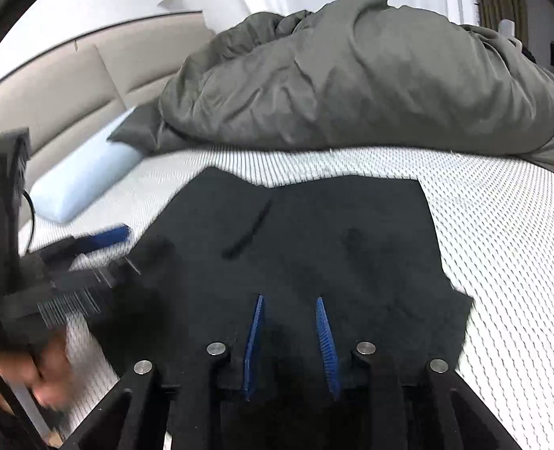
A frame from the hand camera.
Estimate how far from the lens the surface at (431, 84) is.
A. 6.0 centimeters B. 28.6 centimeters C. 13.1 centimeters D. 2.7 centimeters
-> B.
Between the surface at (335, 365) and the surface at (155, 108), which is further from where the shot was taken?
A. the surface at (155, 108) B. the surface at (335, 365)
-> A.
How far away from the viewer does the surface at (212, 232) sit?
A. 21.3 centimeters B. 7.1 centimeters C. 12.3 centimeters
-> A.
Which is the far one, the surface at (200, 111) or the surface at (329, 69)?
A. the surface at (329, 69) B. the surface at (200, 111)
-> B.
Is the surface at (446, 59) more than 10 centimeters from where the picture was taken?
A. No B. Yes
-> B.
